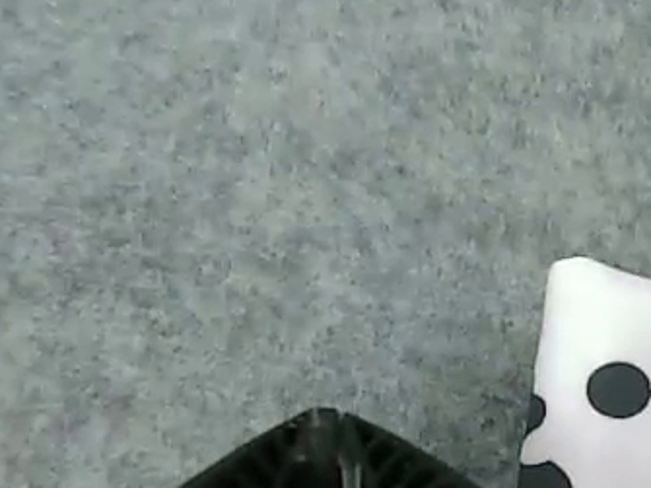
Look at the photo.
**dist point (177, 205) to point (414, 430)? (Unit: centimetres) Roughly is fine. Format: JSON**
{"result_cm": 7}

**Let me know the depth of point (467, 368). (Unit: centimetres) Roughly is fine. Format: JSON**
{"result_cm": 18}

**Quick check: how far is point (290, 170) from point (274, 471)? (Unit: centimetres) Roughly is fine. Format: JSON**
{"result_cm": 8}

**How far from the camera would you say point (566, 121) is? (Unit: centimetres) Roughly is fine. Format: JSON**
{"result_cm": 19}

